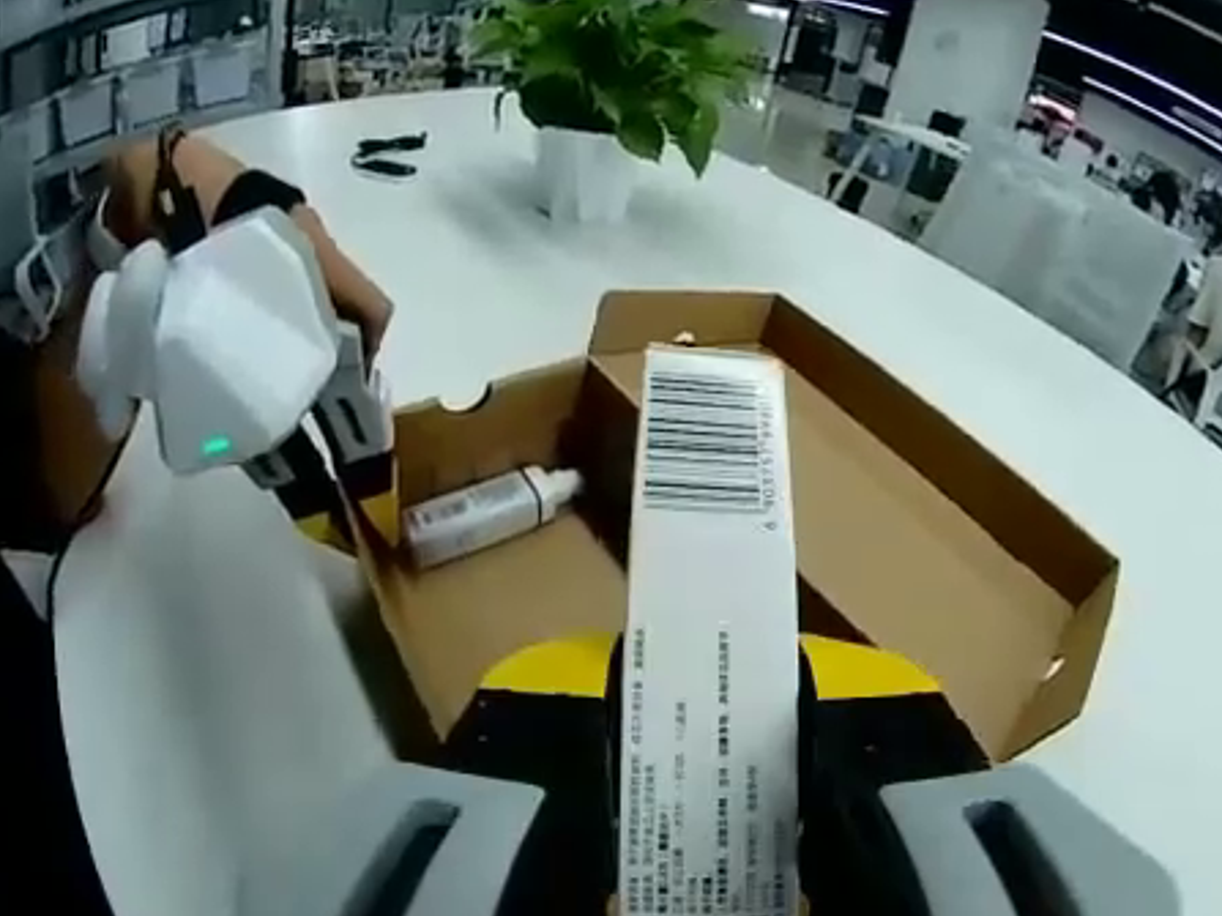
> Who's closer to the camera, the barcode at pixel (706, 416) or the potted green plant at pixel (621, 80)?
barcode
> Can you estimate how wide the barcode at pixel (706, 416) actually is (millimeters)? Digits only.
21
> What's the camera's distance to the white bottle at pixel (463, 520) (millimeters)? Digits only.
290
